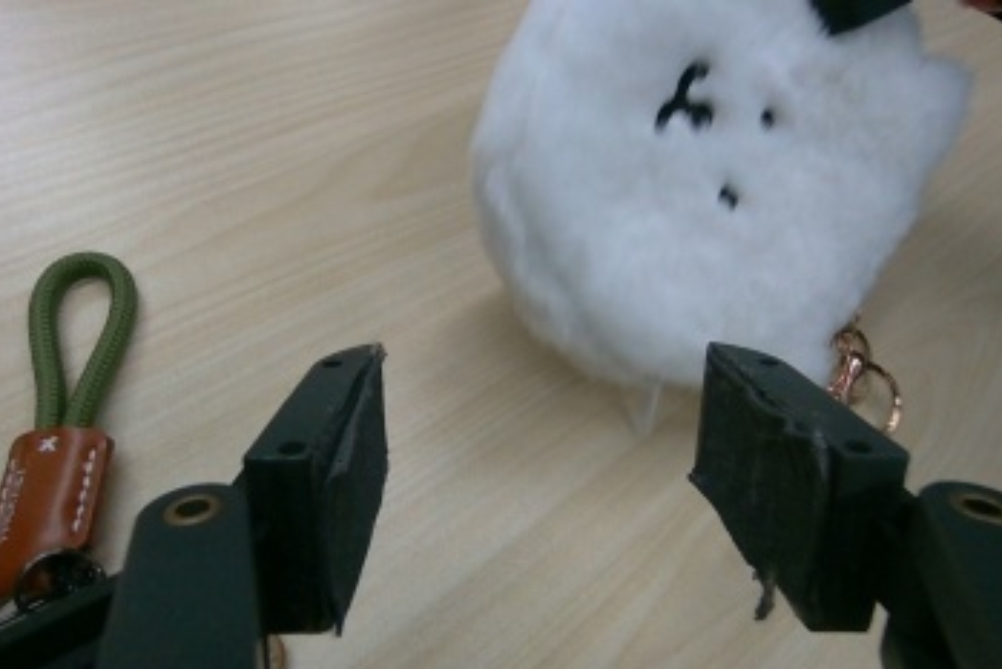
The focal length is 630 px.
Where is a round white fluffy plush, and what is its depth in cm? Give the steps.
Position in the image: (693, 222)
Endpoints: (478, 193), (920, 193)
Size in pixels = 920 - 478 = 442 px
Actual size ≈ 12.8 cm
Distance from the camera = focal length × actual size / size in pixels = 630 × 12.8 / 442 = 18.2 cm
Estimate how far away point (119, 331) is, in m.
0.184
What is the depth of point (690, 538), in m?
0.185
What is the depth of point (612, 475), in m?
0.192
